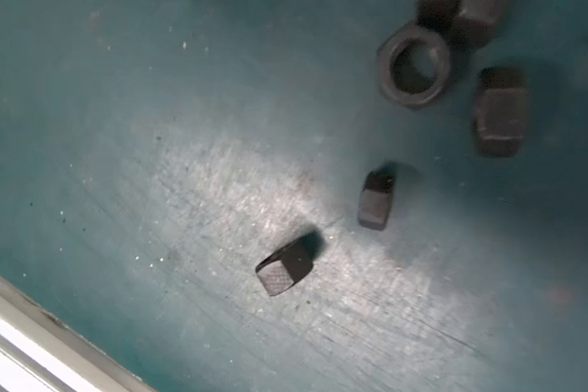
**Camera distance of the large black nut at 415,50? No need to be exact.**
6 in.

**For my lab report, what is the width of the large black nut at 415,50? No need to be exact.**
1 in.

